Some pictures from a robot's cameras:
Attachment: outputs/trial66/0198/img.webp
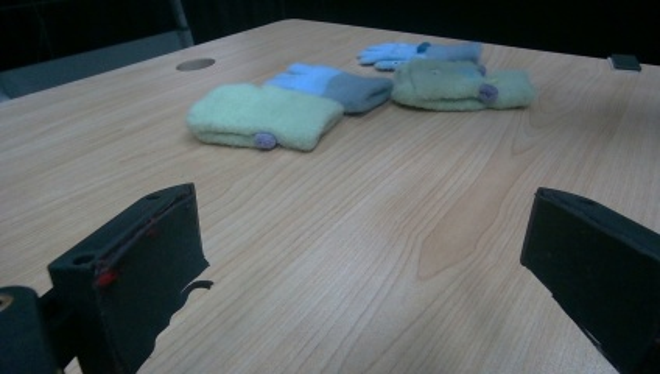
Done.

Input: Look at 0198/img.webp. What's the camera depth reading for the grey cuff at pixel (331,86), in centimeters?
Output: 30.9 centimetres
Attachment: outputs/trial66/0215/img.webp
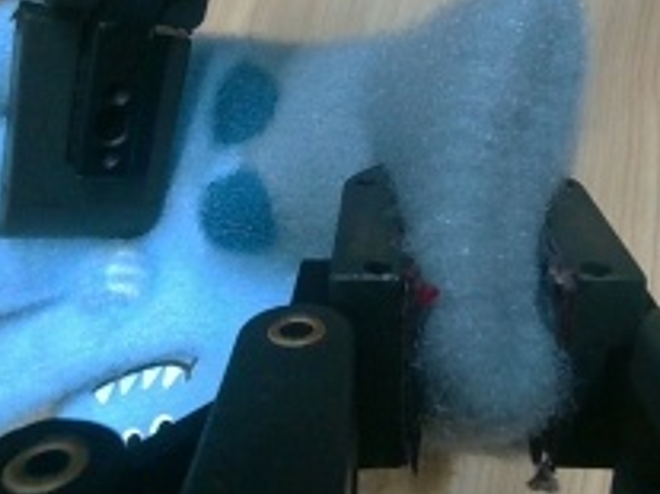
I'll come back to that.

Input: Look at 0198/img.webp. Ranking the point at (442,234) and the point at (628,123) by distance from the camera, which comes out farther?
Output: the point at (628,123)
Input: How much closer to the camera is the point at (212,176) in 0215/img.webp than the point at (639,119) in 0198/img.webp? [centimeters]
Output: 12.4 centimetres
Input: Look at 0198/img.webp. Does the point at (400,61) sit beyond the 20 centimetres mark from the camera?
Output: yes
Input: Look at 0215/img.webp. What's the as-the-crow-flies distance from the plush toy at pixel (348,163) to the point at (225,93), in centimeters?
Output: 3.5 centimetres
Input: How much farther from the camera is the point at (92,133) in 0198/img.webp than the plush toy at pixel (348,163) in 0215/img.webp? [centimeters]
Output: 19.2 centimetres
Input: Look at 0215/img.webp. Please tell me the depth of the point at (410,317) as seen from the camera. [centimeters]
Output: 8.1 centimetres
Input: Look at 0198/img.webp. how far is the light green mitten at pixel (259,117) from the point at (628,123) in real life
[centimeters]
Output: 27.7 centimetres
